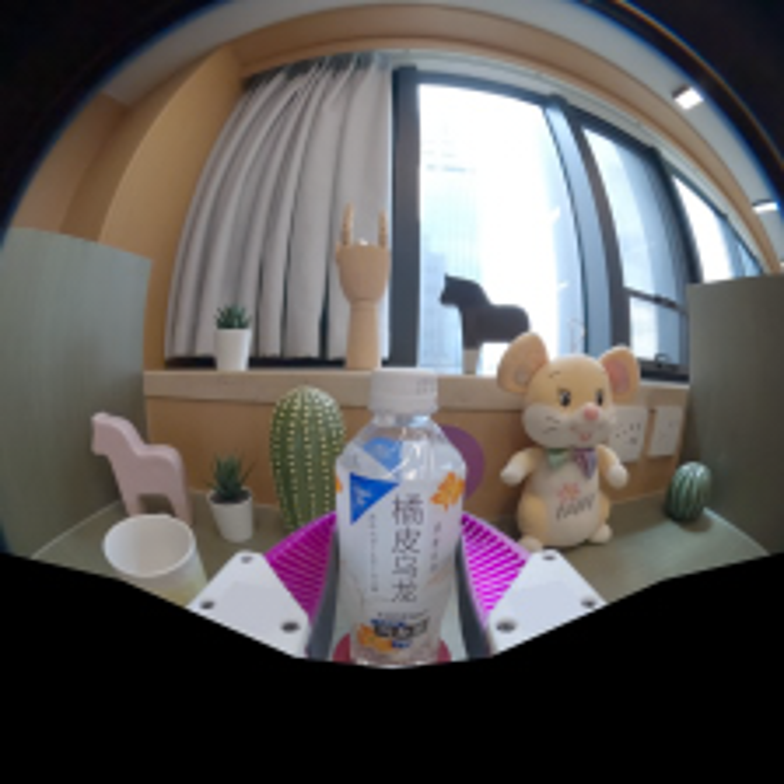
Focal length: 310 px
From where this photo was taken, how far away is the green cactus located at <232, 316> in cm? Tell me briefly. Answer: Around 39.5cm.
